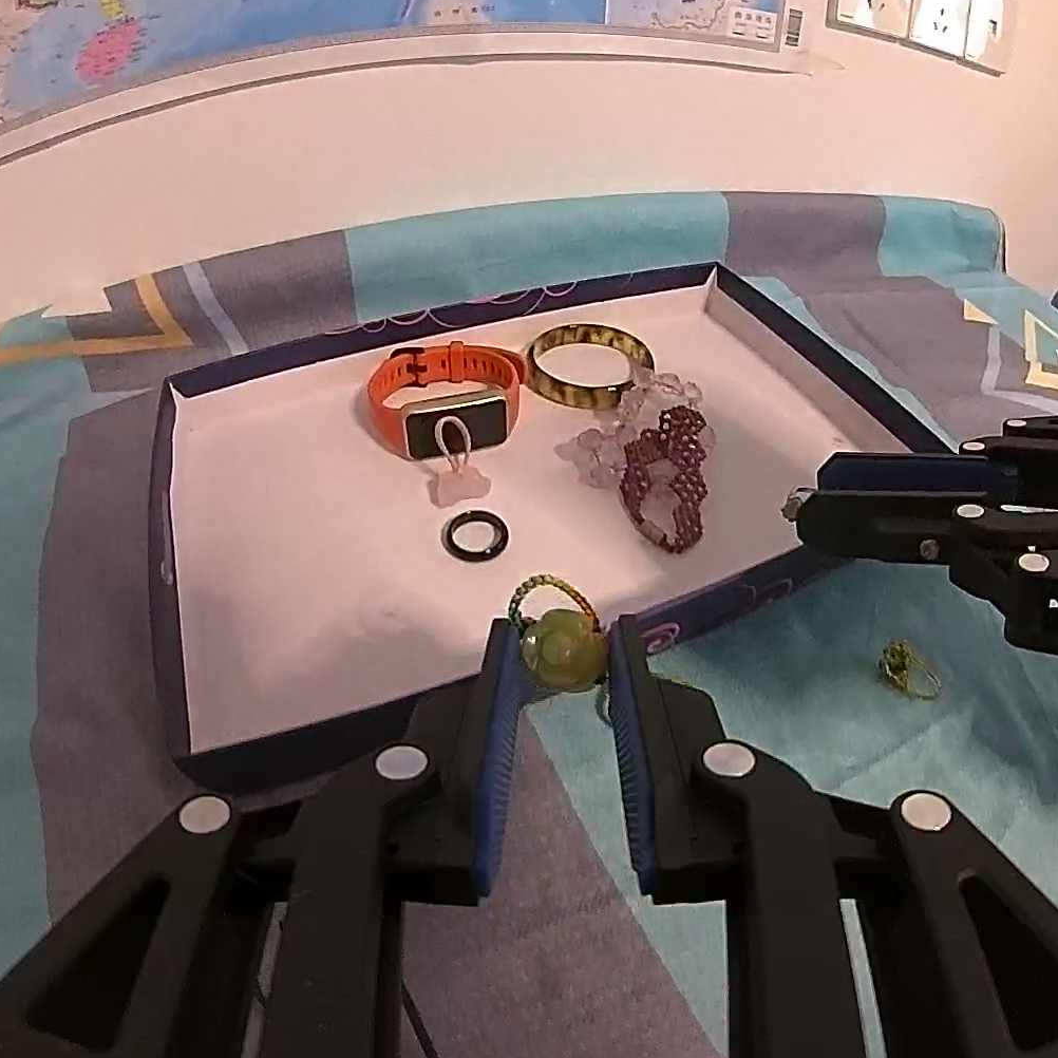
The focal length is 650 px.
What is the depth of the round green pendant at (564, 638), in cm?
12.5
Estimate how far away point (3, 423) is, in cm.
27.8
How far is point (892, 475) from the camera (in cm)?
16.5
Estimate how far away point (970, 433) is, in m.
0.295
